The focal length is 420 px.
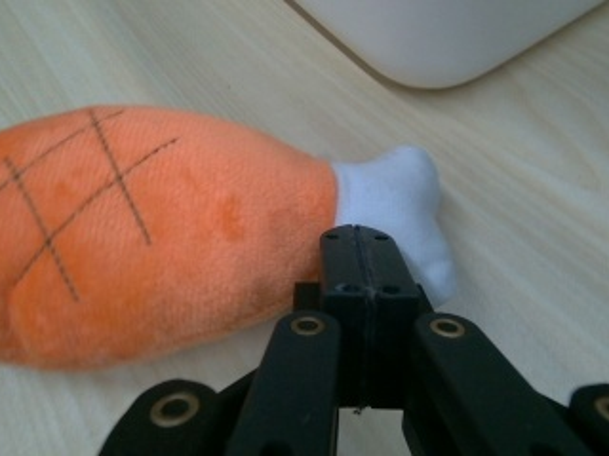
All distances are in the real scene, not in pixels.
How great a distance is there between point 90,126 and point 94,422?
0.087 meters

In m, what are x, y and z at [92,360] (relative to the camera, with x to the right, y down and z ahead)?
(-0.058, 0.036, 0.113)

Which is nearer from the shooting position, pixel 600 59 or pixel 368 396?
pixel 368 396

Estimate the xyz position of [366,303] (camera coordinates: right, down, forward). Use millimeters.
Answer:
(11, 13, 74)

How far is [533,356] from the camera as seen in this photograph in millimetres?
121

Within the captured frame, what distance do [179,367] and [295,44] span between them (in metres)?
0.143

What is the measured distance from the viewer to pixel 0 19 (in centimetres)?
21.1

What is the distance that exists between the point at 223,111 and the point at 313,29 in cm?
5.9

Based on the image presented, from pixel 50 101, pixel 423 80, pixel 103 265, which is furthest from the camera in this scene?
pixel 50 101

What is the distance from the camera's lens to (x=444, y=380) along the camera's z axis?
5.8 cm

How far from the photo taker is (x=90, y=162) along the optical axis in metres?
0.109

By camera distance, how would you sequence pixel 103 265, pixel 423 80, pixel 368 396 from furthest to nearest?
pixel 423 80
pixel 103 265
pixel 368 396

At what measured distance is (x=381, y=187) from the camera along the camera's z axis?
0.365 ft

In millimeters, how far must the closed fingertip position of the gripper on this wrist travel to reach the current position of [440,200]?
53

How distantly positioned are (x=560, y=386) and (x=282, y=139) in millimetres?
124

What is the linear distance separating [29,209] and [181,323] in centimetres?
4.8

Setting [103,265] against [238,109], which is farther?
[238,109]

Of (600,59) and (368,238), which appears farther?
(600,59)

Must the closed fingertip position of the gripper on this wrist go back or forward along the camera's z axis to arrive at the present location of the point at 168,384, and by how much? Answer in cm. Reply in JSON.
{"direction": "back", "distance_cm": 5.2}

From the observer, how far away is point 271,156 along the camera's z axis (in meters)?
0.101

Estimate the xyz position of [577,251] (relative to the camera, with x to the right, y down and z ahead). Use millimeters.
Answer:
(90, 8, 134)

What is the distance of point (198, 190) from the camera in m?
0.112

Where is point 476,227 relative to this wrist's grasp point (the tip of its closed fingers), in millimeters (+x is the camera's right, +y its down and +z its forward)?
(48, -7, 28)

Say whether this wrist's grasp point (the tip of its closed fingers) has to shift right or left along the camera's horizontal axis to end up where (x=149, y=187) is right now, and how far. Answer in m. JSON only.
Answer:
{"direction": "left", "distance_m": 0.052}

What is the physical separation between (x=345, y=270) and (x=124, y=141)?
71 mm

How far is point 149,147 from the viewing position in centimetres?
11.2

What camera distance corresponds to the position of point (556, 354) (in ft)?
0.396
